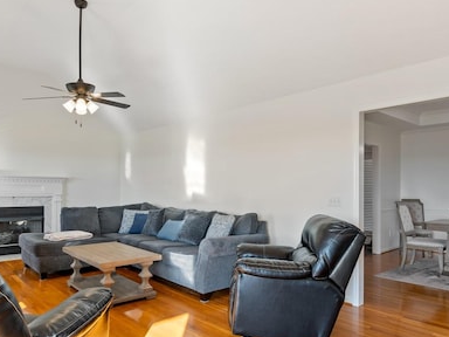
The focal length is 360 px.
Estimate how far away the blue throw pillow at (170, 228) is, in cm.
530.1
